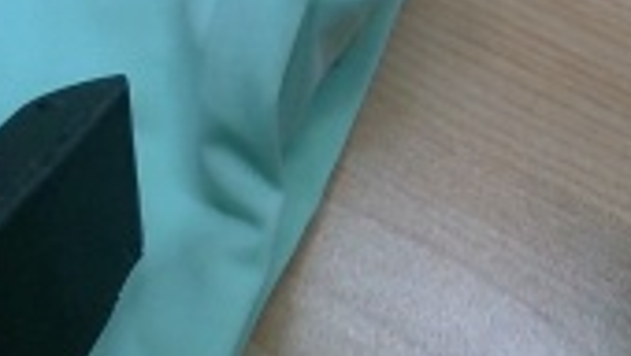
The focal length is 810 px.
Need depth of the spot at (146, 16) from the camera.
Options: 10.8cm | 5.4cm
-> 10.8cm
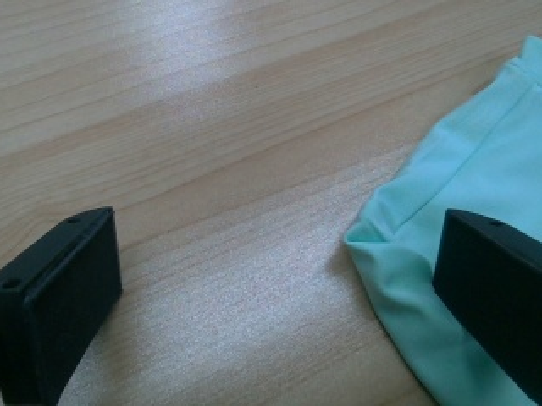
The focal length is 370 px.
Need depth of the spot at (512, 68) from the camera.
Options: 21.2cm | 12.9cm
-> 12.9cm
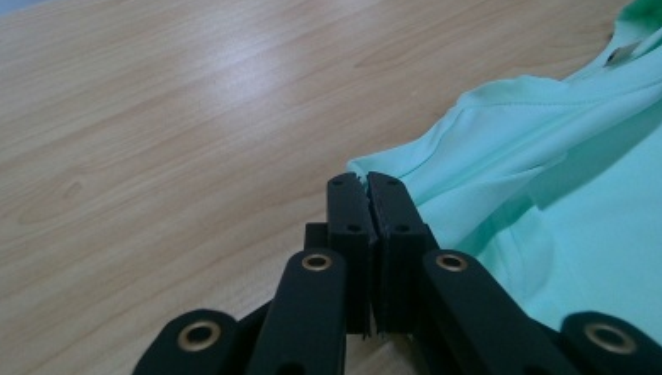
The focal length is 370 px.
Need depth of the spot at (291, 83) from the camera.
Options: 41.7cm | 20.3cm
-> 20.3cm
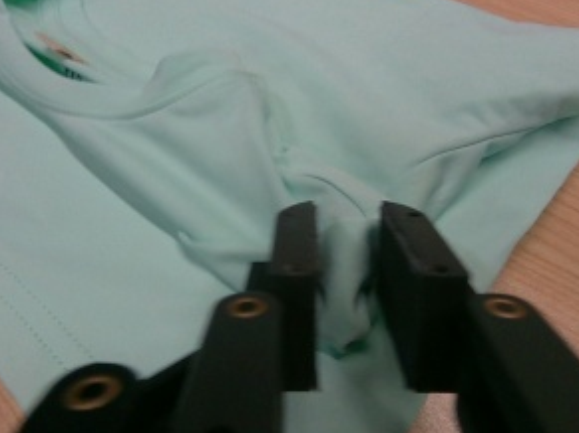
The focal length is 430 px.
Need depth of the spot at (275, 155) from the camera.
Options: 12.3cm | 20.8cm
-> 12.3cm
